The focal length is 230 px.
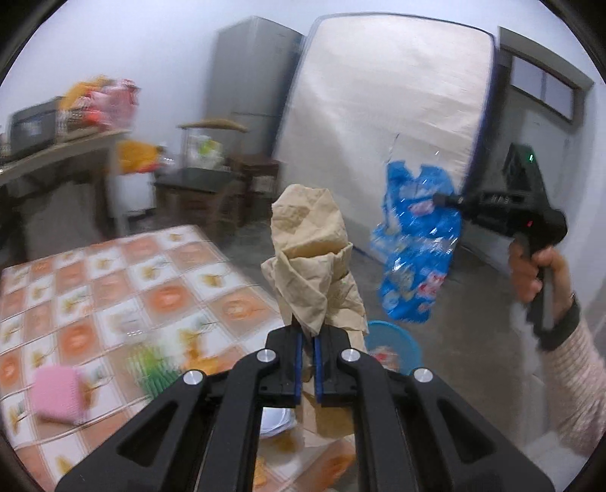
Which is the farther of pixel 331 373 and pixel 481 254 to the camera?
pixel 481 254

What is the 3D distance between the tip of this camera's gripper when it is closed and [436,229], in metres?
0.22

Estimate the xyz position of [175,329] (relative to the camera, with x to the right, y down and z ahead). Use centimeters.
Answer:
(-19.3, 11.3, 30.1)

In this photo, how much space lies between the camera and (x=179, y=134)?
1710 millimetres

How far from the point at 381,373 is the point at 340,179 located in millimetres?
1522

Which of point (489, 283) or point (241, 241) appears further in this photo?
point (489, 283)

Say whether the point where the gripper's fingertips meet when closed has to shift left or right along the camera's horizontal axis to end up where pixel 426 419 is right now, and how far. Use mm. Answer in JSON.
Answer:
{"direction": "right", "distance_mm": 37}

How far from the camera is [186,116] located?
1.65m

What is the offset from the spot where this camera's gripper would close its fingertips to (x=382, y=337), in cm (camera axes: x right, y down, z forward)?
(28.4, 25.6, 62.7)

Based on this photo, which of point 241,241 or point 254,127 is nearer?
point 241,241

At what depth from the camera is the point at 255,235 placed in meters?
1.46

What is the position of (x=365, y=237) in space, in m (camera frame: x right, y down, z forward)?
(0.405, -0.115, 1.472)

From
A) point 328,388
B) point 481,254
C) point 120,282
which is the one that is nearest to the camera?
point 328,388

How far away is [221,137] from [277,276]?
189.9 cm

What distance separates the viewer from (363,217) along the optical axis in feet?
4.72

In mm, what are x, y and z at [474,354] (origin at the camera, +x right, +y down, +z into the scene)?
(928, 541, 921)

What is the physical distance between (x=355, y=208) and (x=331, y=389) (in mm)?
1467

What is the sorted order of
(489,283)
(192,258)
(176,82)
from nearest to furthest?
(192,258), (176,82), (489,283)

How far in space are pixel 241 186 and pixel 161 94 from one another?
1255mm

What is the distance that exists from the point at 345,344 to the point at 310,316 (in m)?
0.02

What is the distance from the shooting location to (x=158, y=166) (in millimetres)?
1436

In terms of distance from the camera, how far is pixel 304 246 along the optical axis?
0.12 meters

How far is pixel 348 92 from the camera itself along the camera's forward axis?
1.26 m

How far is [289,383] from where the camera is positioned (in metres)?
0.07

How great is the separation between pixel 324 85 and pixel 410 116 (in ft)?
2.24

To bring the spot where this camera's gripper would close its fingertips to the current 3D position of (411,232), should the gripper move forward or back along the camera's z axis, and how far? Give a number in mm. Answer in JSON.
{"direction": "forward", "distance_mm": 152}

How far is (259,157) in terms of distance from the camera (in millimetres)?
1498
